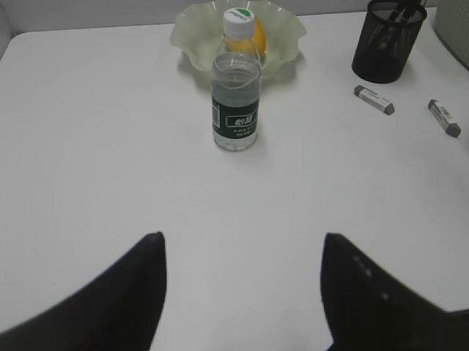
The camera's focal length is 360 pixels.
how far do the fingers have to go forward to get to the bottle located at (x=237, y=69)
296 millimetres

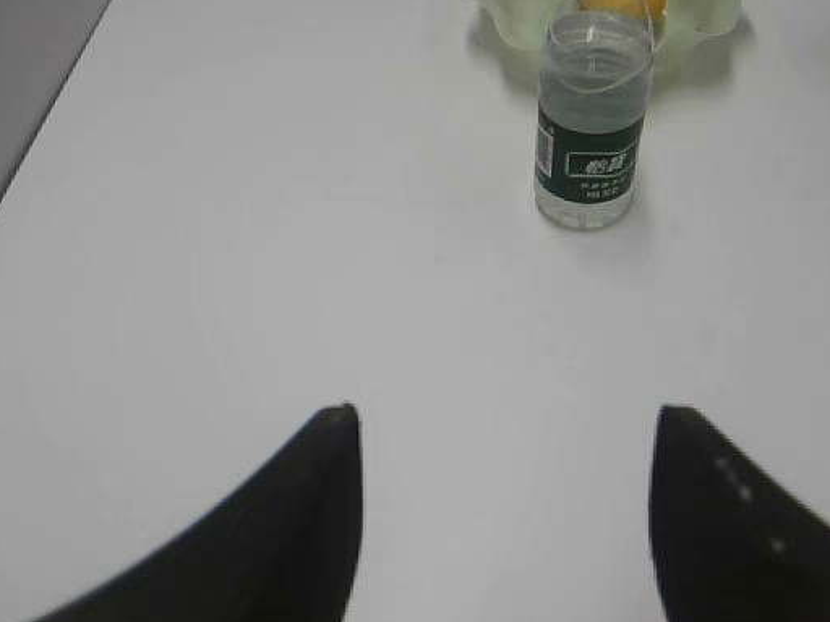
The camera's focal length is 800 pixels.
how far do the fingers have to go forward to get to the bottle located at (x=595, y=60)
295 millimetres

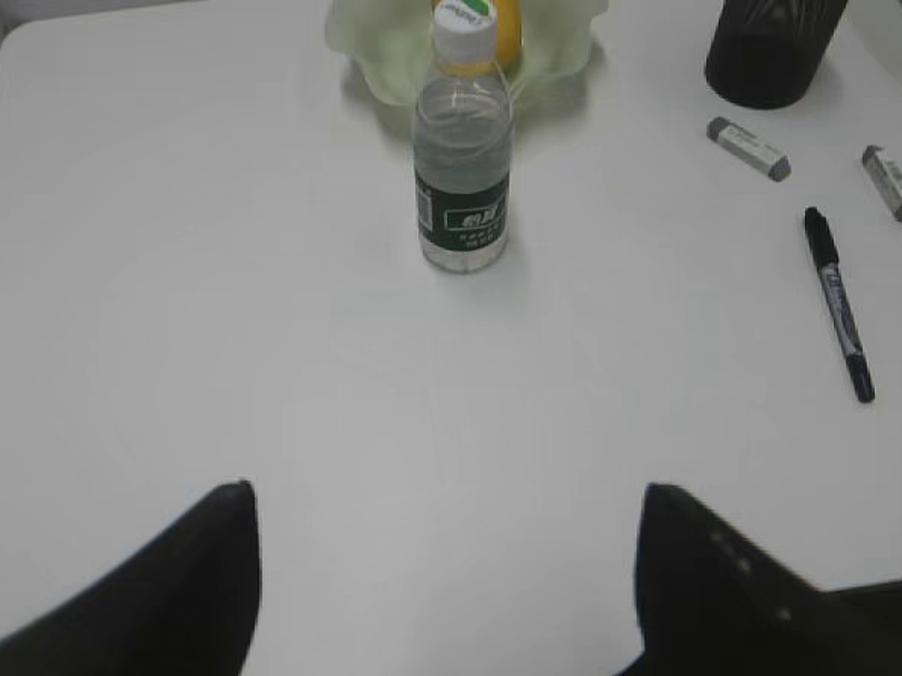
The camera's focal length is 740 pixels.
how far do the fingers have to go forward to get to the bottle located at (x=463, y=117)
308 millimetres

